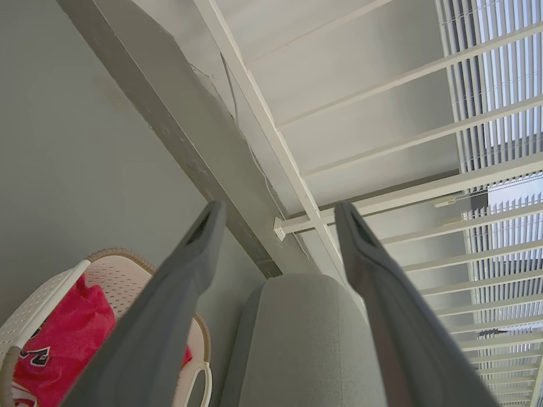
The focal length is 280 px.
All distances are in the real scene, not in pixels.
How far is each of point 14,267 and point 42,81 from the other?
333 millimetres

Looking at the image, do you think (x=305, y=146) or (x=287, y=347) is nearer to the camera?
(x=287, y=347)

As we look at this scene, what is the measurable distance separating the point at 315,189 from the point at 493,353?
1.248 metres

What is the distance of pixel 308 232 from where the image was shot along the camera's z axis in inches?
51.85

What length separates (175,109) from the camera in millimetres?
693

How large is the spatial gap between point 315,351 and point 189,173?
1.806 feet

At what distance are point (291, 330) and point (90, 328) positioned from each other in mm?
427

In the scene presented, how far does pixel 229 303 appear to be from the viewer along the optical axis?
31.59 inches

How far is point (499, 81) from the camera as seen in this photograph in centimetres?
73.9

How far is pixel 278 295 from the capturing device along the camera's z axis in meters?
0.744

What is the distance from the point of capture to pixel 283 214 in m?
1.176

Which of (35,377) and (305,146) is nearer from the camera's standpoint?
(35,377)

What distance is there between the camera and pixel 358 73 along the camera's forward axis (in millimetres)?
916

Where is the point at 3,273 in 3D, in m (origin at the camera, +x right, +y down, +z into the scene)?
(-0.368, 0.097, 0.360)

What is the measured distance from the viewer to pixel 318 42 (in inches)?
34.12

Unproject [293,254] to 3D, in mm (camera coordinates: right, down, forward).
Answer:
(93, 214, 1182)

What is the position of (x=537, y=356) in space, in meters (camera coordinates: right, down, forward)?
(1.305, 0.757, 1.297)

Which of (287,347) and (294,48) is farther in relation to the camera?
(294,48)

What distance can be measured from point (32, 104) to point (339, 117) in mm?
892

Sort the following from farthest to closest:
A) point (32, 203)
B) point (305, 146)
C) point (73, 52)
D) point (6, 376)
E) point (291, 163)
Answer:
point (305, 146) > point (291, 163) > point (73, 52) > point (32, 203) > point (6, 376)

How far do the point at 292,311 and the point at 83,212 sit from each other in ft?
1.657

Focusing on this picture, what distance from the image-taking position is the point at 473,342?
1.356 metres

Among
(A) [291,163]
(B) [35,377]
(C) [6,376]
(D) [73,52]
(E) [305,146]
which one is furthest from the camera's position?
(E) [305,146]
